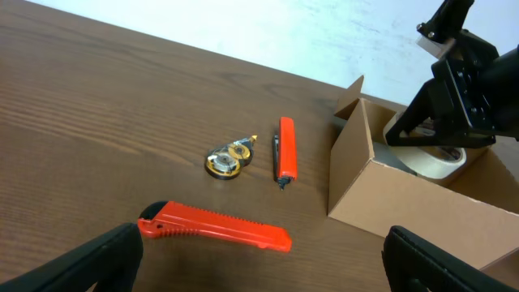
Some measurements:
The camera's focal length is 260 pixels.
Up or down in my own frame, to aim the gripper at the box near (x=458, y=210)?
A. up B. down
B. down
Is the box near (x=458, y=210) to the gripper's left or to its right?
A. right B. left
A. right
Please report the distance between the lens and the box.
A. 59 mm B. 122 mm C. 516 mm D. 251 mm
D. 251 mm
